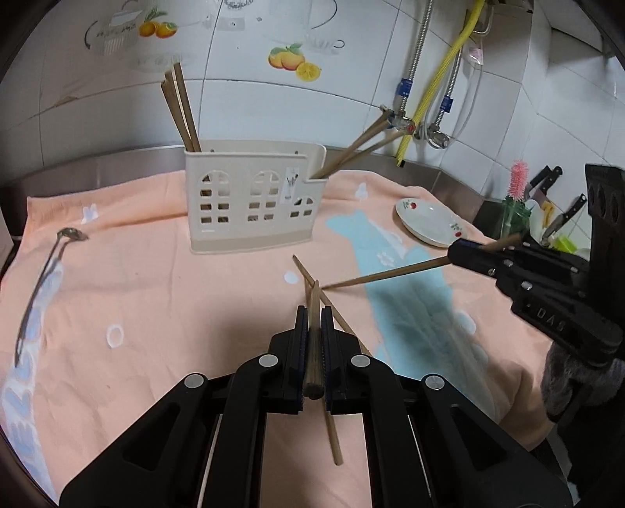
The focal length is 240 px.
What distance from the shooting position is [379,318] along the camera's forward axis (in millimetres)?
291

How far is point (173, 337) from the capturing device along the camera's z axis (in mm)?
203

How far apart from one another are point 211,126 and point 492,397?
586 millimetres

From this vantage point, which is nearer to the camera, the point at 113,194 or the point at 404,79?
the point at 113,194

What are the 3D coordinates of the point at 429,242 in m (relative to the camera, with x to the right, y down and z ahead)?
(0.235, -0.021, 0.456)

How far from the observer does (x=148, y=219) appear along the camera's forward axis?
31.8 centimetres

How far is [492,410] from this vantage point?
19.4 cm

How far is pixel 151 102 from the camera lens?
25.5cm

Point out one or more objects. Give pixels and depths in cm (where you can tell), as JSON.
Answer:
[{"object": "metal ladle", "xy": [42, 273]}, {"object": "small white dish", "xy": [428, 226], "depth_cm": 51.8}, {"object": "brush", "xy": [517, 195], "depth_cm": 42.6}, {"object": "cream utensil holder", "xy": [254, 203], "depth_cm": 29.0}]

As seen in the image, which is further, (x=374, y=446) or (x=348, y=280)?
(x=348, y=280)

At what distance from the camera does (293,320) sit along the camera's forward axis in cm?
26.2

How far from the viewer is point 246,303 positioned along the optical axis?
0.861ft

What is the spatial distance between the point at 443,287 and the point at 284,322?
27.7cm

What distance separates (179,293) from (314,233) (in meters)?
0.237

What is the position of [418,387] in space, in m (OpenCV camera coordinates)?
(0.034, 0.044, 0.064)

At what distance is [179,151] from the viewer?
0.313 meters

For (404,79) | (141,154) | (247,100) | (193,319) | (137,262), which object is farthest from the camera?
(404,79)

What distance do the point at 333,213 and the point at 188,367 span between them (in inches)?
14.88
